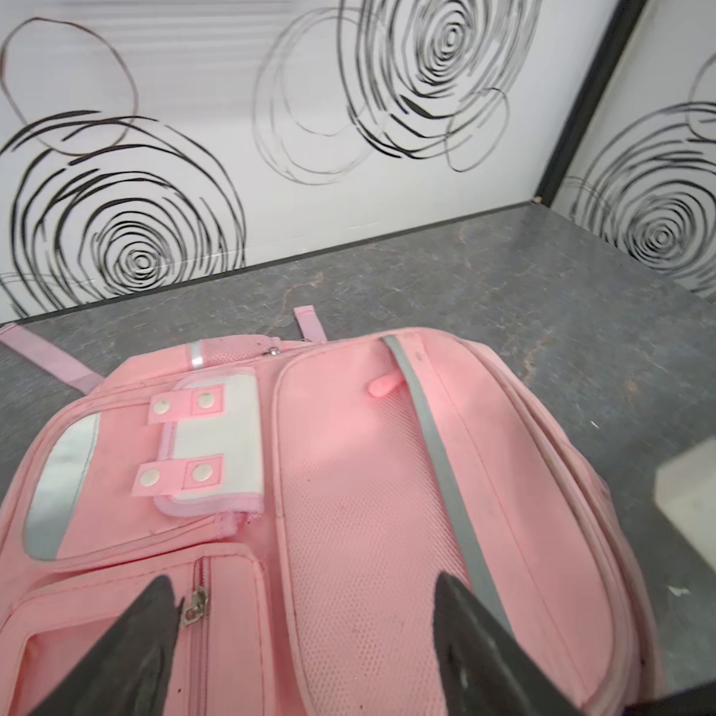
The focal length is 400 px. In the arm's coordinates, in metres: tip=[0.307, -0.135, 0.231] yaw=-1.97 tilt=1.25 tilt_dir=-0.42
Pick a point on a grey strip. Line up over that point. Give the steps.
Grey strip: at (480, 573)
Going straight down, the gripper lands at: (292, 688)
Offset right in the picture ~ 0.087 m
Offset up in the picture ~ 0.037 m
Picture right, in the arm's axes = (cos(yaw), sin(yaw)) = (cos(-1.97), sin(-1.97)) = (-0.389, -0.921)
Picture up, in the arm's axes = (-sin(yaw), cos(yaw)) = (0.921, -0.389)
Move = offset right * picture right + offset up * picture up = 0.087 * (-0.389, -0.921) + 0.037 * (0.921, -0.389) = (0.000, -0.095) m
New position = tip + move = (0.307, -0.135) + (0.000, -0.095) = (0.307, -0.230) m
Distance to move = sqrt(0.000**2 + (-0.095)**2) = 0.095 m
Lined up already (within 0.02 m)? 0.095 >= 0.02, so no
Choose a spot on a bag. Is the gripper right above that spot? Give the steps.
Bag: at (296, 475)
Going straight down, the gripper lands at: (292, 688)
Offset right in the picture ~ 0.001 m
Offset up in the picture ~ 0.098 m
Picture right, in the arm's axes = (cos(yaw), sin(yaw)) = (cos(-1.97), sin(-1.97)) = (-0.389, -0.921)
Picture up, in the arm's axes = (-sin(yaw), cos(yaw)) = (0.921, -0.389)
Move = offset right * picture right + offset up * picture up = 0.001 * (-0.389, -0.921) + 0.098 * (0.921, -0.389) = (0.090, -0.039) m
New position = tip + move = (0.307, -0.135) + (0.090, -0.039) = (0.397, -0.174) m
Distance to move = sqrt(0.090**2 + (-0.039)**2) = 0.098 m
Lined up (within 0.02 m)? 0.098 >= 0.02, so no
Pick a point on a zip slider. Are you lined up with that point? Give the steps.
Zip slider: at (197, 602)
Going straight down, the gripper lands at: (292, 688)
Offset right in the picture ~ -0.049 m
Offset up in the picture ~ 0.035 m
Picture right, in the arm's axes = (cos(yaw), sin(yaw)) = (cos(-1.97), sin(-1.97)) = (-0.389, -0.921)
Picture up, in the arm's axes = (-sin(yaw), cos(yaw)) = (0.921, -0.389)
Move = offset right * picture right + offset up * picture up = -0.049 * (-0.389, -0.921) + 0.035 * (0.921, -0.389) = (0.051, 0.032) m
New position = tip + move = (0.307, -0.135) + (0.051, 0.032) = (0.358, -0.103) m
Distance to move = sqrt(0.051**2 + 0.032**2) = 0.060 m
Lined up (within 0.02 m)? 0.060 >= 0.02, so no
